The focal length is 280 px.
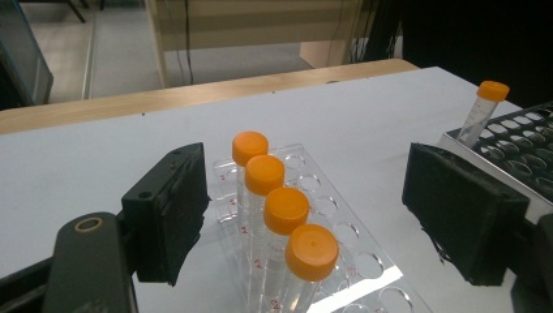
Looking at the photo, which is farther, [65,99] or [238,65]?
[238,65]

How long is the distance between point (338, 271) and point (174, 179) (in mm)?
123

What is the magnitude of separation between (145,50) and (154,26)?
1.086 m

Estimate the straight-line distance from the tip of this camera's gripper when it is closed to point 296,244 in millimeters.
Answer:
34

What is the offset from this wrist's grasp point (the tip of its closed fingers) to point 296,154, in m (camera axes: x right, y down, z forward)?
(0.007, -0.004, 0.126)

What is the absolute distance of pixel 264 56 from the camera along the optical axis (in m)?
2.352

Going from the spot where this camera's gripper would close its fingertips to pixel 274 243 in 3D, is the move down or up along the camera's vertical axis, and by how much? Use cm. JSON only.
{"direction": "down", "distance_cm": 4.0}

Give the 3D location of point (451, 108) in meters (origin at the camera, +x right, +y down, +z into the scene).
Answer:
(0.295, -0.080, 0.473)

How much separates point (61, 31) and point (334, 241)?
10.719 ft

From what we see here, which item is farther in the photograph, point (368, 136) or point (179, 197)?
point (368, 136)

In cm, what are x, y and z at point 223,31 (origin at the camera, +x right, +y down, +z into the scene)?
(-27.9, -66.0, 149.5)

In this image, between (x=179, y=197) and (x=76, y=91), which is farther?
(x=76, y=91)

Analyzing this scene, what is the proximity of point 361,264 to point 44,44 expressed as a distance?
2970 millimetres

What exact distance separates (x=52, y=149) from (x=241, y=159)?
28.3cm

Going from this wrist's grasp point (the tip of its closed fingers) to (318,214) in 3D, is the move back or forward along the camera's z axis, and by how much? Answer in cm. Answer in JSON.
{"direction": "forward", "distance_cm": 8.2}

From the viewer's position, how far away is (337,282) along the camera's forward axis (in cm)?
15.8

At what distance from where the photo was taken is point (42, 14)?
2.792 meters

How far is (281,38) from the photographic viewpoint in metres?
1.641

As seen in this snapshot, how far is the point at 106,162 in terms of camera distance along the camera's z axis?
311mm

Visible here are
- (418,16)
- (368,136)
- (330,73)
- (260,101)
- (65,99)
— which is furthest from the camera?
(65,99)

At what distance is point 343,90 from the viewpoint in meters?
0.492

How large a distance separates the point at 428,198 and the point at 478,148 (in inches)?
8.70

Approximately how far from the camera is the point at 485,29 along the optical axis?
3.429ft

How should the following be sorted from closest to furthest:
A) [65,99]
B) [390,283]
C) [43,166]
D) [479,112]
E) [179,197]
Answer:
[179,197], [390,283], [479,112], [43,166], [65,99]

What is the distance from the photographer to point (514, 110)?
19.11 inches

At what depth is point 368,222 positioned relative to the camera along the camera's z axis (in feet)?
0.910

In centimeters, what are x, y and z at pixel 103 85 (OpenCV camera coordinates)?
(-112.0, -46.3, 182.7)
